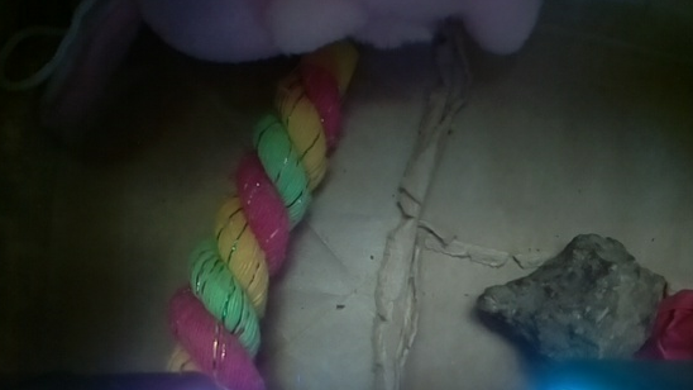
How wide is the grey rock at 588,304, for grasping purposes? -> Approximately 2.9 cm.
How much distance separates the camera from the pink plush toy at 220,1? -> Depth: 7.8 cm.
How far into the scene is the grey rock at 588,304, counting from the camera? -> About 9.0 cm from the camera.
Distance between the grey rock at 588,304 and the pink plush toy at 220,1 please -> Just about 9.9 cm.
